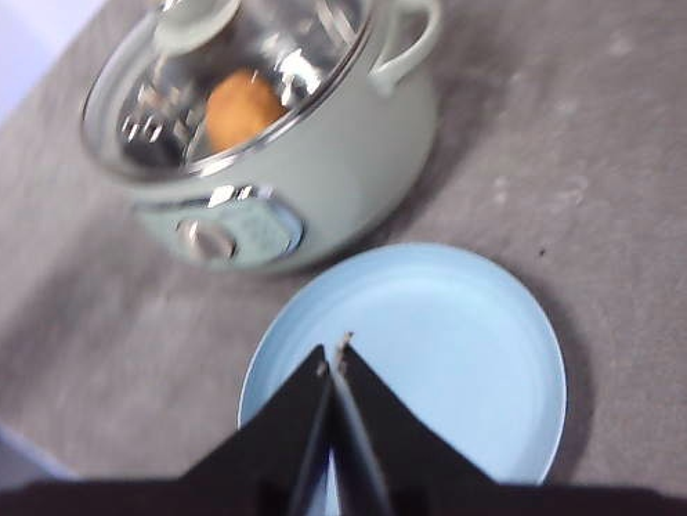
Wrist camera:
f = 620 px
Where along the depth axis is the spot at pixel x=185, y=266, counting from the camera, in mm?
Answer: 536mm
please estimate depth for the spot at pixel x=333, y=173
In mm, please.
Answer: 394mm
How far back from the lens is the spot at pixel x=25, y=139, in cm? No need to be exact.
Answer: 79cm
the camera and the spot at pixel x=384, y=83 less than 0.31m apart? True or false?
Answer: False
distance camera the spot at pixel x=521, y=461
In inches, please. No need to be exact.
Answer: 13in
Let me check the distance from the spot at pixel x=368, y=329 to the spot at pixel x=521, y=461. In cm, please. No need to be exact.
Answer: 13cm
